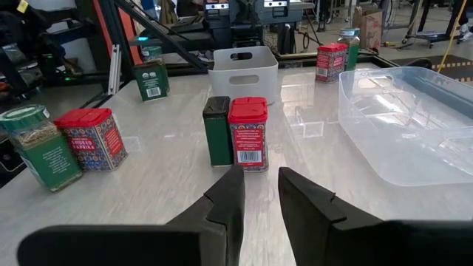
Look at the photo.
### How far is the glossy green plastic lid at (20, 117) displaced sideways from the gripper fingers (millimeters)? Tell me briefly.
257 mm left, more or less.

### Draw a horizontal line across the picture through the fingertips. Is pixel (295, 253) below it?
Yes.

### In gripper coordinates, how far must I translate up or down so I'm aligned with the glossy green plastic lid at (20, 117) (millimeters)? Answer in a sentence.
You'd move 20 mm down.

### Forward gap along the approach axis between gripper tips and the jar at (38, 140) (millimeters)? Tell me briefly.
160 mm ahead.

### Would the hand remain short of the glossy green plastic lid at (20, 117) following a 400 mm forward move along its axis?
No.

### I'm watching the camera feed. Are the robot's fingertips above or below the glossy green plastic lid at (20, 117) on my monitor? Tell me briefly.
In the picture, the robot's fingertips are below the glossy green plastic lid at (20, 117).

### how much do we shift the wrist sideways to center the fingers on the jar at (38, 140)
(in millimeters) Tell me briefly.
246 mm left or so.

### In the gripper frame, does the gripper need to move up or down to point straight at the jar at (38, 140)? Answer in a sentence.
Shift down.

